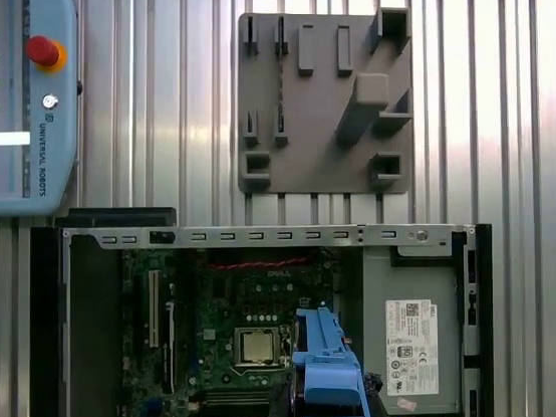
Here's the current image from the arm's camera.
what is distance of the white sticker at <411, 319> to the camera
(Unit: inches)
12.8 in
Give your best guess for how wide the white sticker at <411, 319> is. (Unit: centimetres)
4.1 cm
